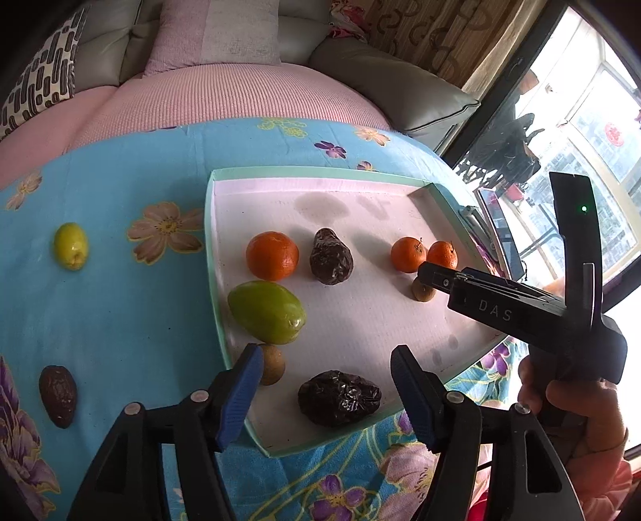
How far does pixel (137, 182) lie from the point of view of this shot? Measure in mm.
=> Somewhere near 192mm.
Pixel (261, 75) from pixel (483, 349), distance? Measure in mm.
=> About 675mm, straight-line.
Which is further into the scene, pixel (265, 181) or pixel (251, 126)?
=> It's pixel (251, 126).
